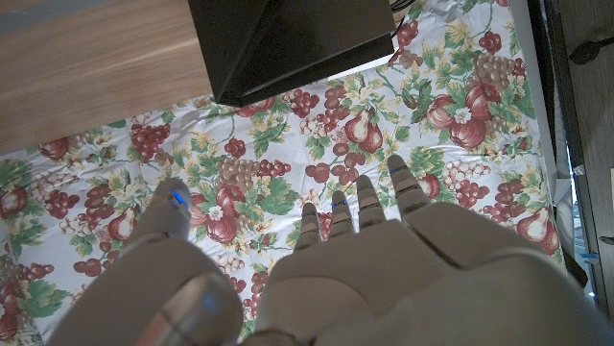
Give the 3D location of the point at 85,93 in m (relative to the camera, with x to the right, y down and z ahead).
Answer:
(-0.356, -0.130, 0.347)

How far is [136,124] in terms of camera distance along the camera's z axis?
1.585 ft

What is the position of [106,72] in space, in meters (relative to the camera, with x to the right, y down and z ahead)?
(-0.290, -0.144, 0.311)

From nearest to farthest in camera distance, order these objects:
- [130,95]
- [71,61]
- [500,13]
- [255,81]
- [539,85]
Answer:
[255,81], [71,61], [130,95], [500,13], [539,85]

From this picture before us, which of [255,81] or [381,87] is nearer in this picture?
[255,81]

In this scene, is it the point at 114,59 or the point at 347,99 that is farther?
the point at 347,99

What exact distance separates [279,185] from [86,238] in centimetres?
45.9

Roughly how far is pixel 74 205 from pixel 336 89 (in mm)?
637

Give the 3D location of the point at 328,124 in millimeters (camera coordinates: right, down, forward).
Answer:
(54, -116, 481)

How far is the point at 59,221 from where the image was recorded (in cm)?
47.8

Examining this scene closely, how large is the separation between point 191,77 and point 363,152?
14.67 inches

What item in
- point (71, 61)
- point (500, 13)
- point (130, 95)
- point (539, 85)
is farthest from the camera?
point (539, 85)

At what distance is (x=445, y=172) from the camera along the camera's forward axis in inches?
19.20

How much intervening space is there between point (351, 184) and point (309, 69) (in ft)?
0.997

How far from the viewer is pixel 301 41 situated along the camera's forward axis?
205mm

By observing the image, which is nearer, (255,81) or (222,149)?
(255,81)

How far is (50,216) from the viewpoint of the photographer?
0.474 m

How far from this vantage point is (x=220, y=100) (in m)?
0.203

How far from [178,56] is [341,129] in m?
0.324

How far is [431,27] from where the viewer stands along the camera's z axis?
45.9 cm

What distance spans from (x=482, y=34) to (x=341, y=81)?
0.293 metres

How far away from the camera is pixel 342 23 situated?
0.654 ft

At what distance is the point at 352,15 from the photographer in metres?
0.198
